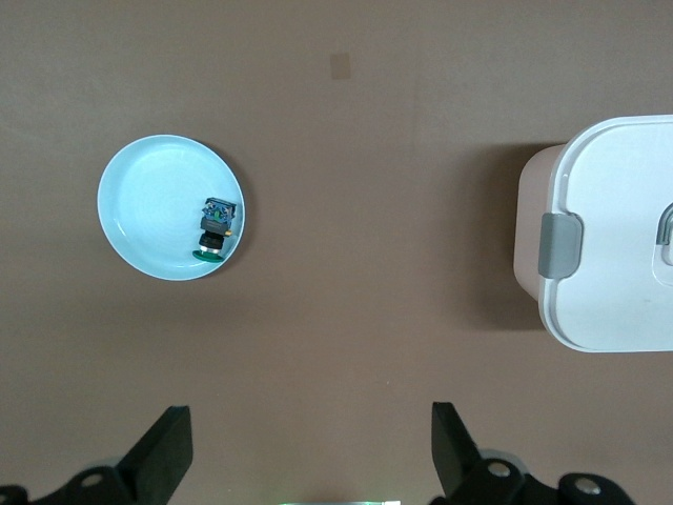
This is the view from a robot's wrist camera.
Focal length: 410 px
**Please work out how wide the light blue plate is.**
About 0.187 metres

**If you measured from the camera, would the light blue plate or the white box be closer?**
The white box

